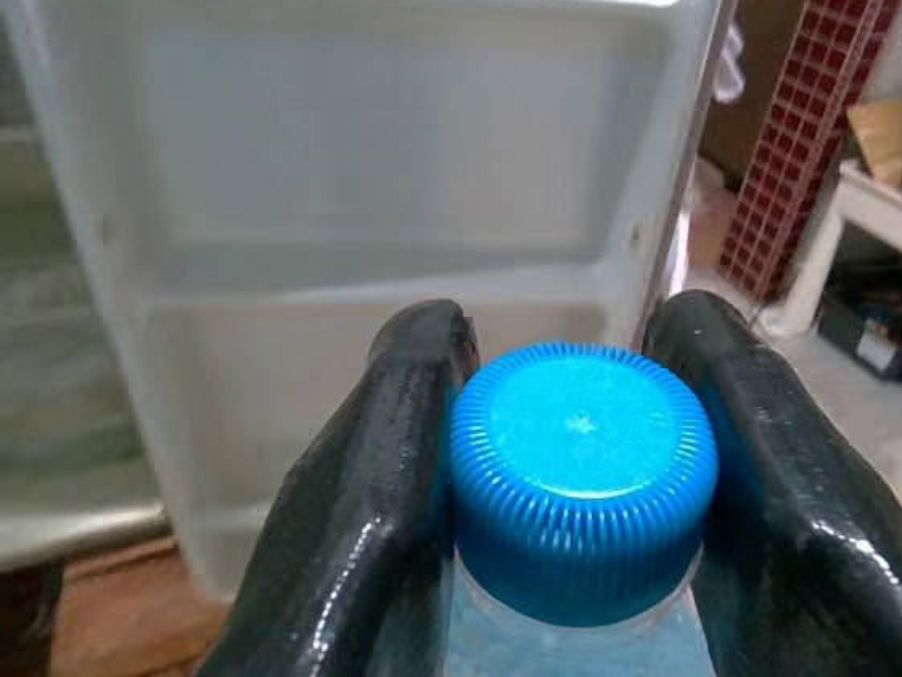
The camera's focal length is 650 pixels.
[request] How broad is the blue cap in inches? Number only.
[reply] 1.1
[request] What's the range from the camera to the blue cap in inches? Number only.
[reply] 2.6
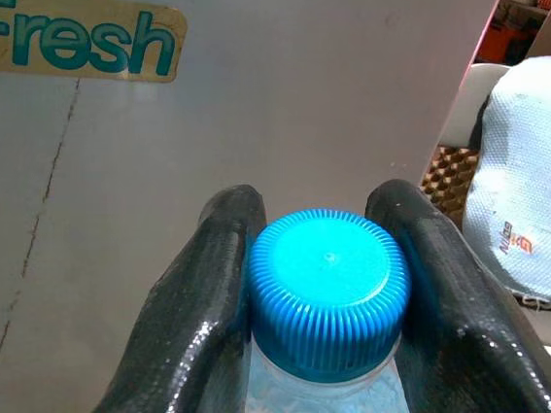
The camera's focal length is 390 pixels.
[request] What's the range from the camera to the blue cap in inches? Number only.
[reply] 2.7
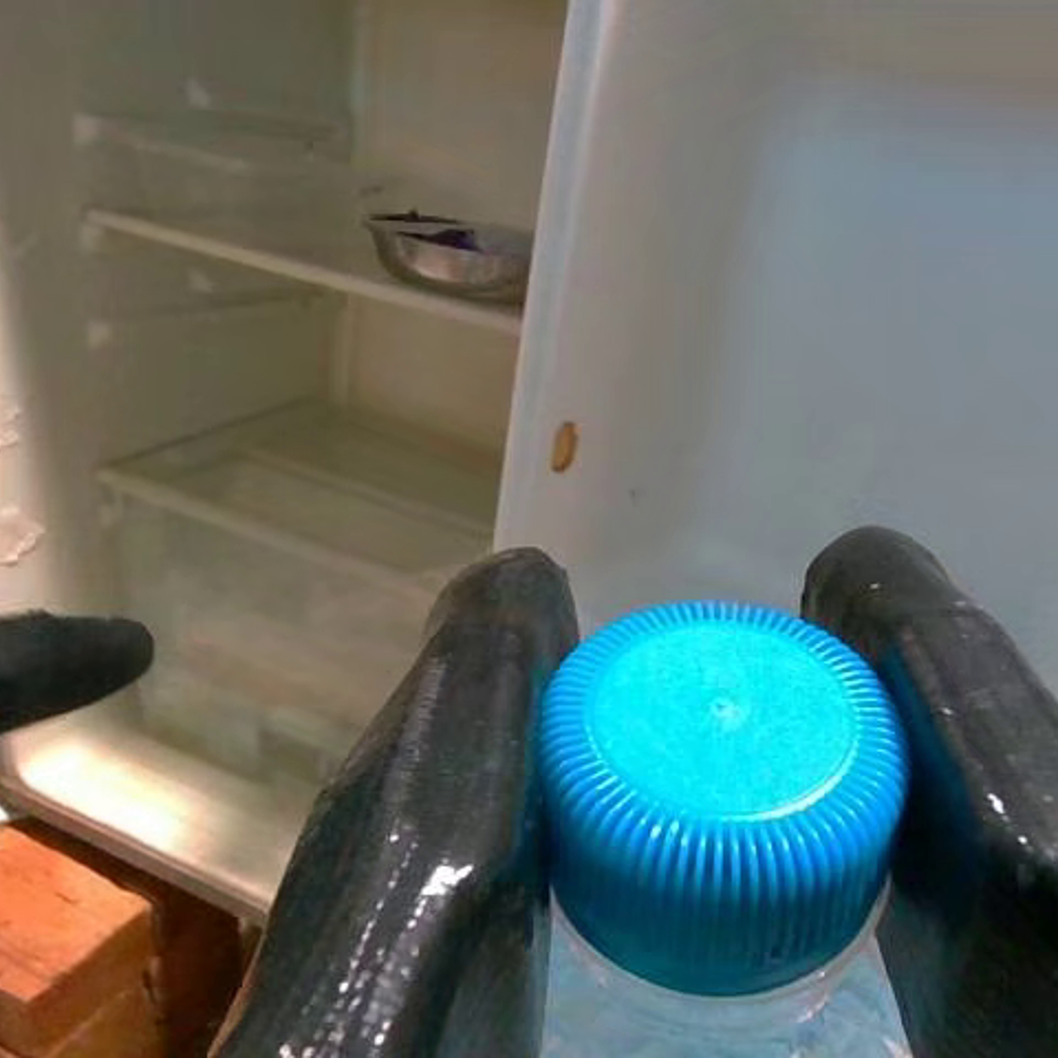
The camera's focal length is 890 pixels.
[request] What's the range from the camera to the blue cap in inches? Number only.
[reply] 2.7
